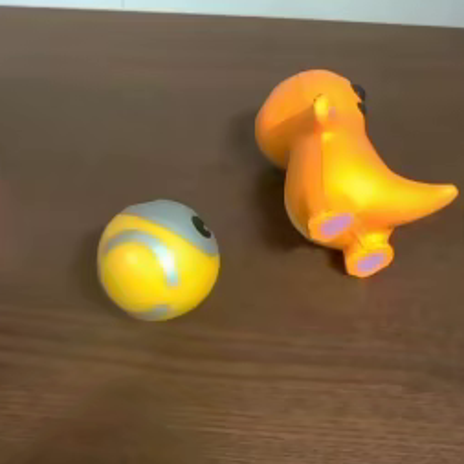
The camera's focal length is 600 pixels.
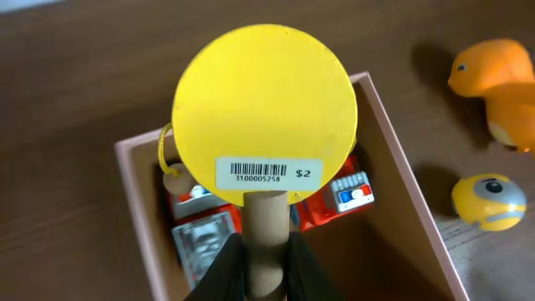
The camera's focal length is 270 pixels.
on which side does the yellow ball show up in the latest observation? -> right
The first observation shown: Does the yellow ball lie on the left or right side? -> left
